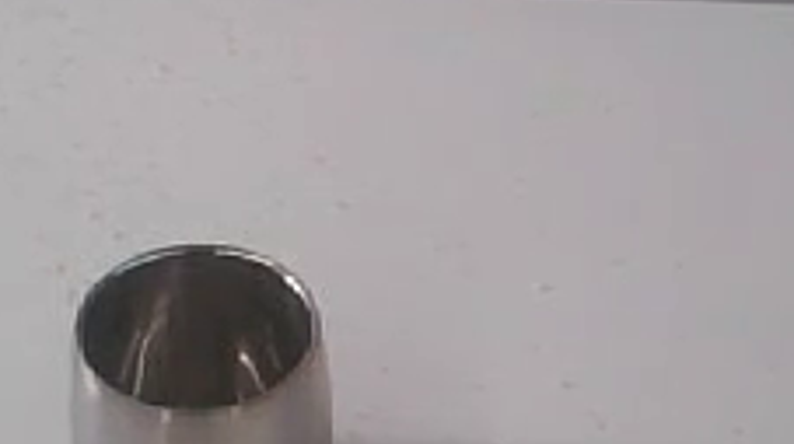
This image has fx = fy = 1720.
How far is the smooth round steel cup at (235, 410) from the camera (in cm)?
47.2
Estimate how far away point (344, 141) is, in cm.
64.6
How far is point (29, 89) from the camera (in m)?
0.671
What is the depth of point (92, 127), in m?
0.655
